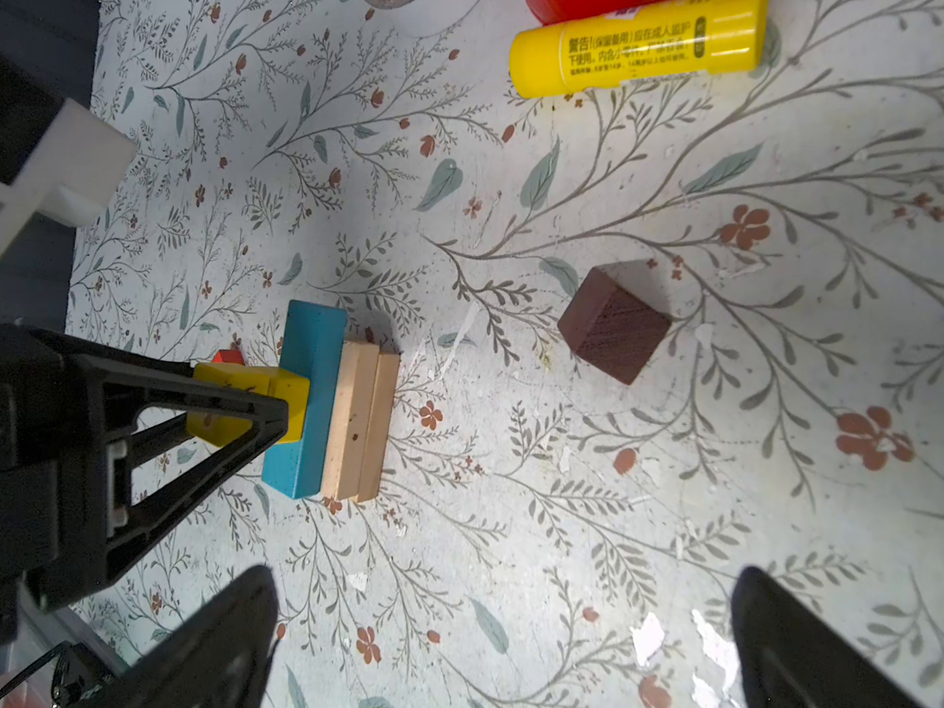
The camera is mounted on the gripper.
is the yellow printed tube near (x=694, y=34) left of the jaws
Nope.

Gripper-frame vertical error to the yellow printed tube? Roughly is fine.
The yellow printed tube is 10 cm up.

How much space is there between your fingertips and the yellow cube? Roughly is fine.
My estimate: 16 cm.

What's the along-axis gap between the gripper tips and the yellow printed tube? Roughly is fine.
Approx. 12 cm.

